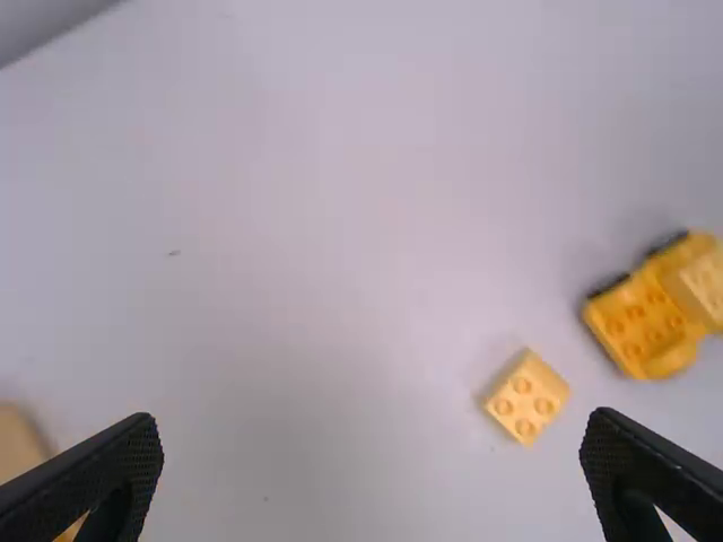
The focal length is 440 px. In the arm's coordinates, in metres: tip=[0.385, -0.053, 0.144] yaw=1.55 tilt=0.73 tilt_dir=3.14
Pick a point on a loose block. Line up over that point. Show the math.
Loose block: pixel (524, 399)
Spot straight below the gripper: (378, 411)
Offset right in the image ≈ 0.083 m
Offset up in the image ≈ 0.008 m
Image right, in the arm's axes = (cos(yaw), sin(yaw)) = (cos(1.55), sin(1.55)) = (0.021, 1.000)
Image up, in the arm's axes = (-sin(yaw), cos(yaw)) = (-1.000, 0.021)
Move = offset right · image right + offset up · image up = 0.083 · (0.021, 1.000) + 0.008 · (-1.000, 0.021) = (-0.006, 0.083) m
New position = tip + move = (0.385, -0.053) + (-0.006, 0.083) = (0.379, 0.030) m
Distance to move = √((-0.006)² + 0.083²) = 0.083 m
Lined up already (within 0.02 m)? 0.083 ≥ 0.02, so no
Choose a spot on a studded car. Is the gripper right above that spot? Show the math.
Studded car: pixel (645, 321)
Spot straight below the gripper: (378, 411)
Offset right in the image ≈ 0.157 m
Offset up in the image ≈ 0.050 m
Image right, in the arm's axes = (cos(yaw), sin(yaw)) = (cos(1.55), sin(1.55)) = (0.021, 1.000)
Image up, in the arm's axes = (-sin(yaw), cos(yaw)) = (-1.000, 0.021)
Move = offset right · image right + offset up · image up = 0.157 · (0.021, 1.000) + 0.050 · (-1.000, 0.021) = (-0.047, 0.158) m
New position = tip + move = (0.385, -0.053) + (-0.047, 0.158) = (0.338, 0.105) m
Distance to move = √((-0.047)² + 0.158²) = 0.165 m
Lined up (within 0.02 m)? 0.165 ≥ 0.02, so no
